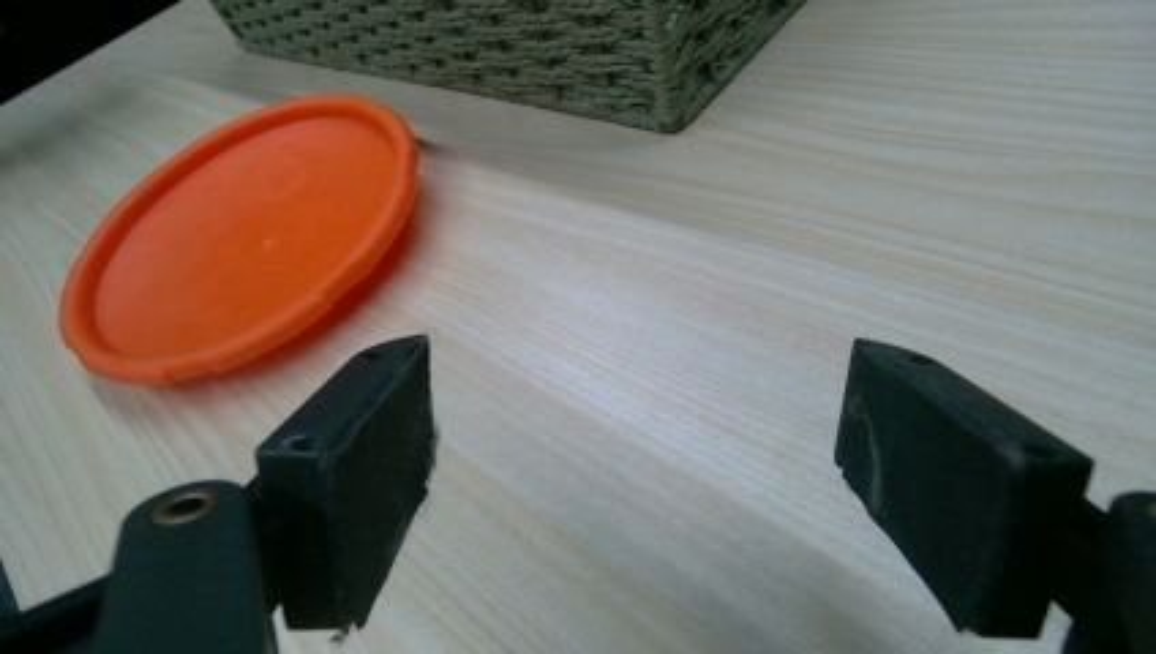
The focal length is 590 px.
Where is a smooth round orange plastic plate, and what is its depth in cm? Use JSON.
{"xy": [227, 252], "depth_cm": 25.0}
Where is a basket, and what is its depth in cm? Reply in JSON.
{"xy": [628, 61], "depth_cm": 21.6}
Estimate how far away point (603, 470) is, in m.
0.149
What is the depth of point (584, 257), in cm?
19.9
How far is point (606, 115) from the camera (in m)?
0.241
